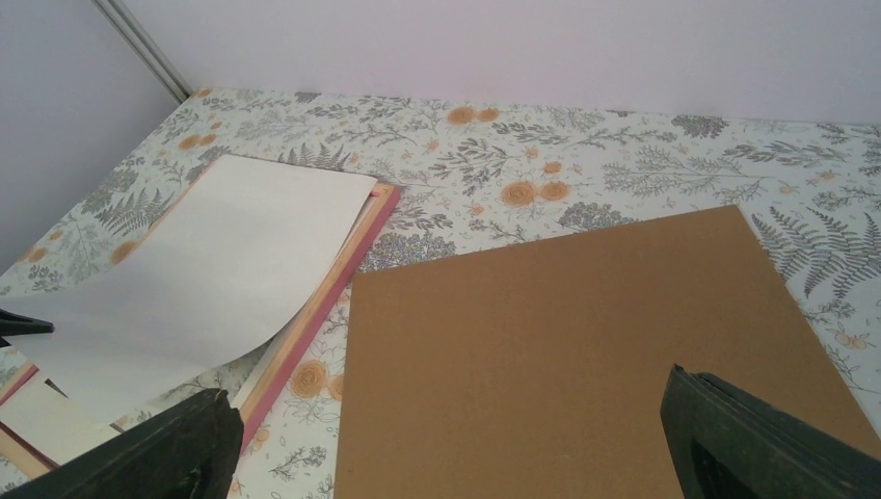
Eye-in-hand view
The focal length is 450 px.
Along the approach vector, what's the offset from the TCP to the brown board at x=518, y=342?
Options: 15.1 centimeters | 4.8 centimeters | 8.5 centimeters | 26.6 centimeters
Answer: 26.6 centimeters
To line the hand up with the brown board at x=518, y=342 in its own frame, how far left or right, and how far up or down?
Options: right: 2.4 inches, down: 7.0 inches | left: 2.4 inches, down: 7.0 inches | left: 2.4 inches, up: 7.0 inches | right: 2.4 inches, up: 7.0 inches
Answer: right: 2.4 inches, down: 7.0 inches
